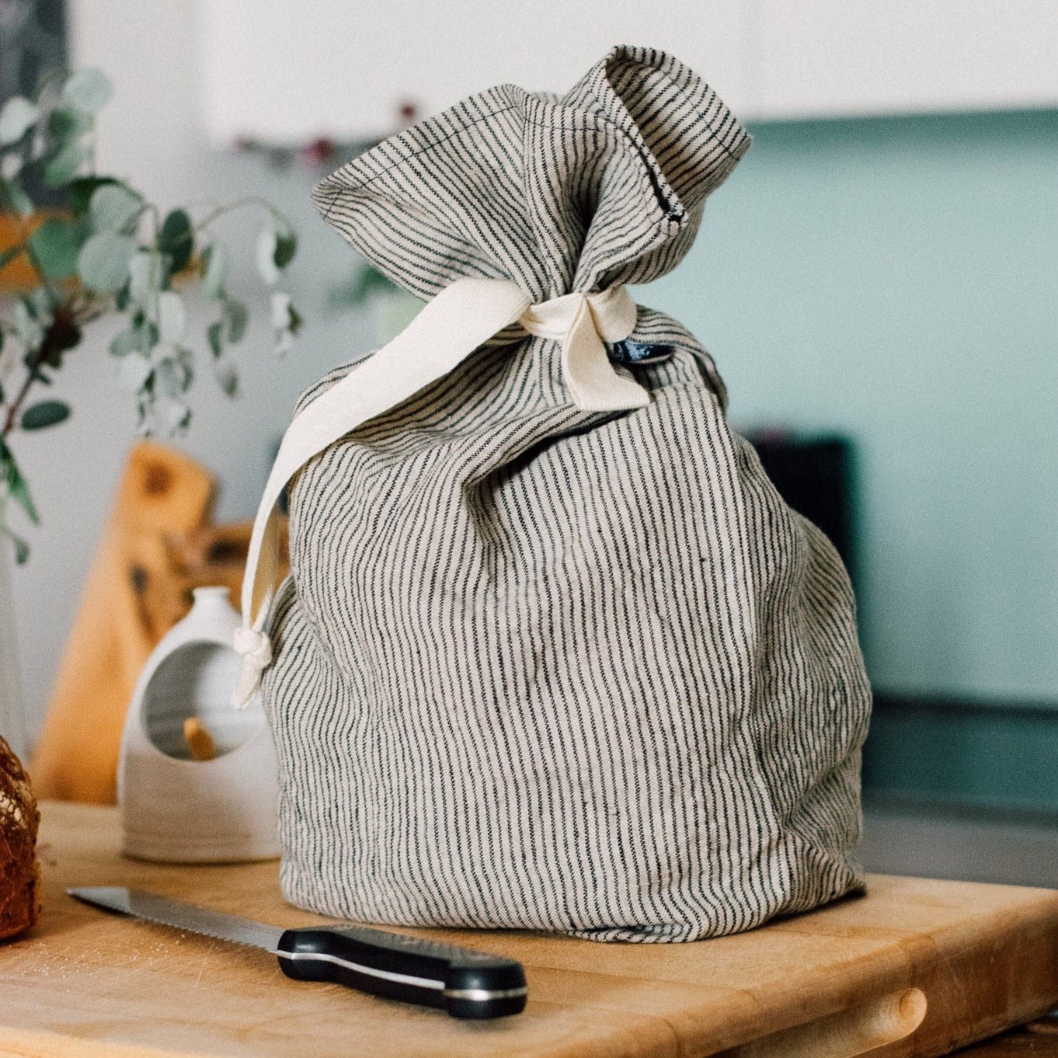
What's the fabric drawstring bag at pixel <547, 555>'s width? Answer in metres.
Maybe 0.248 metres.
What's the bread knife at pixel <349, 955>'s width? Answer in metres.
Maybe 0.023 metres.
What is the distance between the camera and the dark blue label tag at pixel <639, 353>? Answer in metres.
Close to 1.113 metres.
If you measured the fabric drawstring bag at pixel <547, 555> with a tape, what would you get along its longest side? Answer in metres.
0.370 metres end to end.
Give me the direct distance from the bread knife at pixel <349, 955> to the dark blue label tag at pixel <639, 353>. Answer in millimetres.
Just about 305 millimetres.
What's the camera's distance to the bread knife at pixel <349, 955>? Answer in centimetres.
Roughly 98.5 centimetres from the viewpoint.
